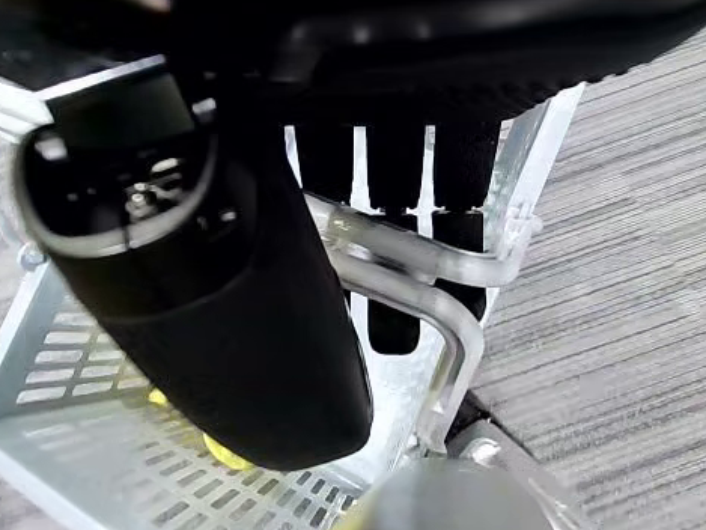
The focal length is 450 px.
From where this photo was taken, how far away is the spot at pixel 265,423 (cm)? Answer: 7.5 centimeters.
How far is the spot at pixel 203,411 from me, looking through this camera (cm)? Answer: 7.1 centimeters.
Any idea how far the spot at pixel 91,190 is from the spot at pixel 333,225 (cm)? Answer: 6.2 centimeters.
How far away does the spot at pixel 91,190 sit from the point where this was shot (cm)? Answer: 5.4 centimeters.
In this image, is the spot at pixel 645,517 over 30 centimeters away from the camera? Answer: Yes.
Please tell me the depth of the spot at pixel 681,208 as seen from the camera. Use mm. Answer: 600 millimeters.
